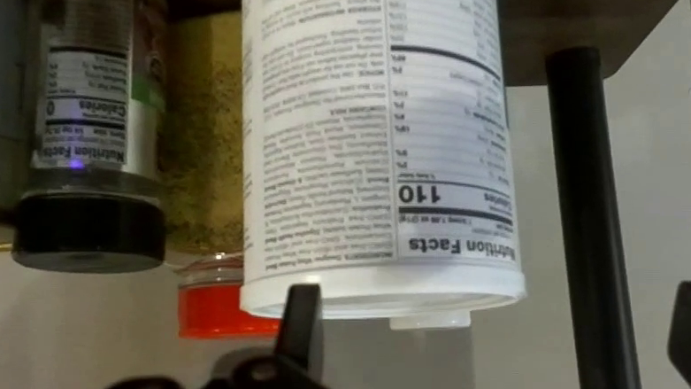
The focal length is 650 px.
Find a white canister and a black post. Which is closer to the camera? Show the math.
White canister: pixel (377, 115), depth ≈ 20.4 cm
Black post: pixel (594, 239), depth ≈ 33.5 cm
Comparison: 20.4 < 33.5
Answer: white canister
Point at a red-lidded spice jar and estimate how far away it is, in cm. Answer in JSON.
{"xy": [200, 127], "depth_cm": 28.7}
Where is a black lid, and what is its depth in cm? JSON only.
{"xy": [89, 233], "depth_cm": 24.2}
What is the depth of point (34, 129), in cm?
24.4
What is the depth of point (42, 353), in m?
0.462
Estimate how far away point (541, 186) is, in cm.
49.4
